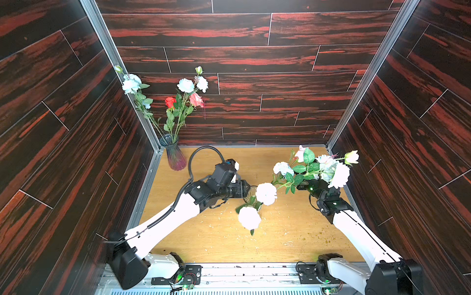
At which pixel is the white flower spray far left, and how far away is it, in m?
(131, 83), 0.807 m
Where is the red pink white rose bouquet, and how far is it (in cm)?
(188, 97), 85.8 cm
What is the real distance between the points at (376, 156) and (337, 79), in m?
0.42
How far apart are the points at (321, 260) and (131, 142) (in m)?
1.04
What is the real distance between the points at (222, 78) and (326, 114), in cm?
64.5
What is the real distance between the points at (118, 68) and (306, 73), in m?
0.87
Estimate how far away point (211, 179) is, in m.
0.56
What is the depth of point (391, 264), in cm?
41.7
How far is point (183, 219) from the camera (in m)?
0.49
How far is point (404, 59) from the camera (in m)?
0.71
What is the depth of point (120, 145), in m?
0.87
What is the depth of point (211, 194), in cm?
52.1
